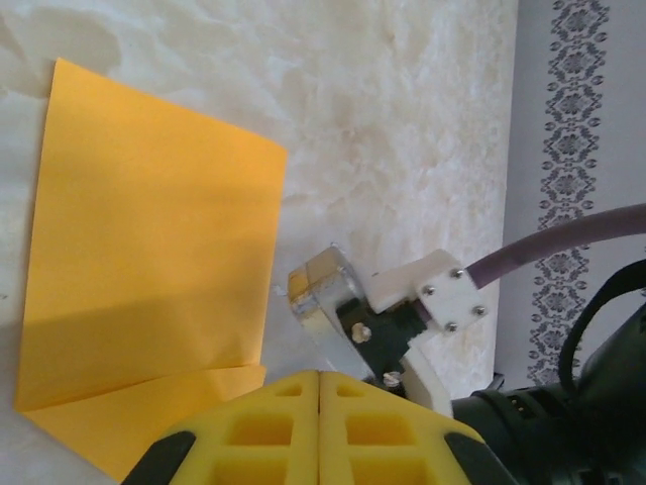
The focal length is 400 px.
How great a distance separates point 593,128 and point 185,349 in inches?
25.46

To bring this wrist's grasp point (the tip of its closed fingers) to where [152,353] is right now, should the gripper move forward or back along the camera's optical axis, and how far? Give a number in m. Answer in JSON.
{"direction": "forward", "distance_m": 0.052}

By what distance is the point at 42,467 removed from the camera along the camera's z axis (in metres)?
0.119

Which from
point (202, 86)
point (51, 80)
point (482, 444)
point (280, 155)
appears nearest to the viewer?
point (482, 444)

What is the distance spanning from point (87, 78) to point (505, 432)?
18.9 centimetres

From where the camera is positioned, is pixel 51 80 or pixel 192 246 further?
pixel 192 246

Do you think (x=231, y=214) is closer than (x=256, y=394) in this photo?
No

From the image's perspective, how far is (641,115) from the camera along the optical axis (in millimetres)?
536

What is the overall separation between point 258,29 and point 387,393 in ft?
0.537

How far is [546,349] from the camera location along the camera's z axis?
611mm

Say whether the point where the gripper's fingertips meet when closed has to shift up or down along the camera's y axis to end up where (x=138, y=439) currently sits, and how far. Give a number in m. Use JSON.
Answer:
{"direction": "down", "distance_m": 0.036}

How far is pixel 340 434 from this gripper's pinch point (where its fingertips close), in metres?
0.030

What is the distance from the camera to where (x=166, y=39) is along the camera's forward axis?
14.1cm

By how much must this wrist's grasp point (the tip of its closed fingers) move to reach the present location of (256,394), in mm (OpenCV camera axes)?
(-13, -5, -16)

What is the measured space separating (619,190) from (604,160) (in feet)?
0.157

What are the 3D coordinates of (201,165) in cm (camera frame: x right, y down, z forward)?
(-4.5, -3.2, 15.7)

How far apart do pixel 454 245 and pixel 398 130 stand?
0.169 metres

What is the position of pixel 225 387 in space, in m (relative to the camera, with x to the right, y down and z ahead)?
(-0.040, 0.062, 0.173)

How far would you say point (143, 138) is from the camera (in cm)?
13.7

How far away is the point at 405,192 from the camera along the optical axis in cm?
30.7

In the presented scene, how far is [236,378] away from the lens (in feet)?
0.583

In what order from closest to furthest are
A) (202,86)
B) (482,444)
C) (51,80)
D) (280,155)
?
(482,444)
(51,80)
(202,86)
(280,155)

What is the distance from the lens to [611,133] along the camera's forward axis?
556mm

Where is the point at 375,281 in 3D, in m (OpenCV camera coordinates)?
(0.019, 0.011, 0.126)

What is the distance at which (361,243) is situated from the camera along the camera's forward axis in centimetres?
26.1

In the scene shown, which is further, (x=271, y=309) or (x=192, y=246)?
(x=271, y=309)

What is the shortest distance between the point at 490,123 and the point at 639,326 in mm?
429
